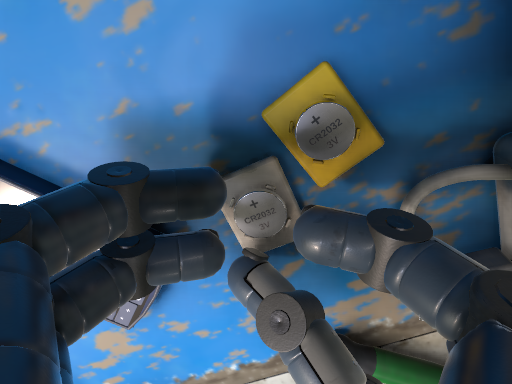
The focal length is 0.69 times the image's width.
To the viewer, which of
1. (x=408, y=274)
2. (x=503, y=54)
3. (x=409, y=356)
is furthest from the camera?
(x=409, y=356)

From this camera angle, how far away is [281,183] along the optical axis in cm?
13.1

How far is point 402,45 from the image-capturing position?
0.114m

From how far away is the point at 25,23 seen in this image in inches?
4.61

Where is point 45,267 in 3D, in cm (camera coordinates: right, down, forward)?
(-4.2, 1.5, 7.1)

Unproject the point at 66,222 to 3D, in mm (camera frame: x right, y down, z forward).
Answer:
(-42, 7, 79)

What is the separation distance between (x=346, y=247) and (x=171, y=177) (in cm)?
5.3

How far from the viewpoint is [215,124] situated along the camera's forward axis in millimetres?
127

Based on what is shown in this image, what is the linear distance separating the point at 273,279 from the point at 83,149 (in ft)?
0.280

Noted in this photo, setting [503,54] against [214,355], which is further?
[214,355]

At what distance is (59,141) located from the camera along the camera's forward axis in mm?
133

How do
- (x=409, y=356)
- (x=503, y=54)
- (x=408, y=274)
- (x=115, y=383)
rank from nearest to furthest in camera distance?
1. (x=408, y=274)
2. (x=503, y=54)
3. (x=409, y=356)
4. (x=115, y=383)

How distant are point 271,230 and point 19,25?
110mm

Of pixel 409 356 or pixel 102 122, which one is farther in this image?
pixel 409 356

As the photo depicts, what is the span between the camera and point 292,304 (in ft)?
0.373

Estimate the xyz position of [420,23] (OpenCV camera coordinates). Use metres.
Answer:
(0.051, -0.053, 0.111)

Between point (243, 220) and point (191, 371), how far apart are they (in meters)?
0.095

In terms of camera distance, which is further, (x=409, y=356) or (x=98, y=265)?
(x=409, y=356)

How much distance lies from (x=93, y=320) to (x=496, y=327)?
92 mm

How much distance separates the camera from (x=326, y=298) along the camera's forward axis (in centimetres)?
15.6

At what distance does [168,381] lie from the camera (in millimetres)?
182

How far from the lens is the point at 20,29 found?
0.118 m

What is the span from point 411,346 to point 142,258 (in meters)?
0.132
